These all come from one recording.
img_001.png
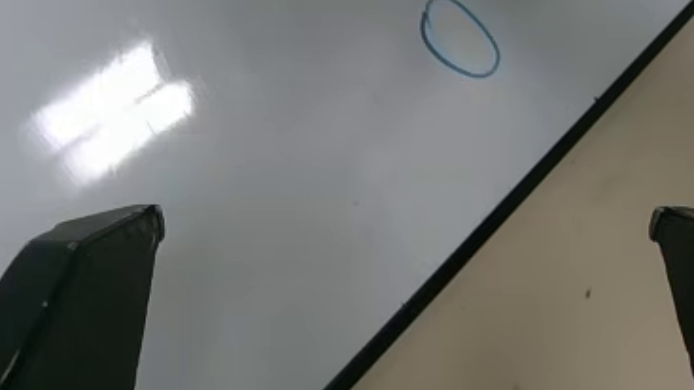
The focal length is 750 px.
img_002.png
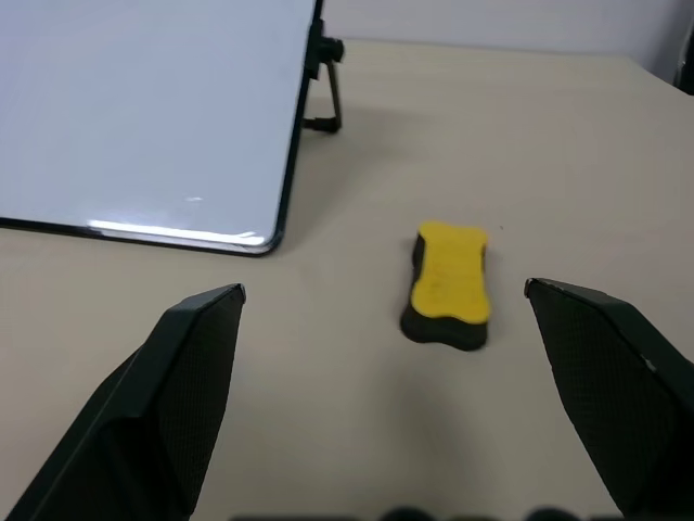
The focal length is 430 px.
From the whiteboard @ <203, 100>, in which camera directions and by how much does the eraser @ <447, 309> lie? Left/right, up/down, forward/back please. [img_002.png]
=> Right by 124 mm, then down by 112 mm, then back by 54 mm.
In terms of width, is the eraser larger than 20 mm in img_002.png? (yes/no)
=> Yes.
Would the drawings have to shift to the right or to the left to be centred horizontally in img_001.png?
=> Left.
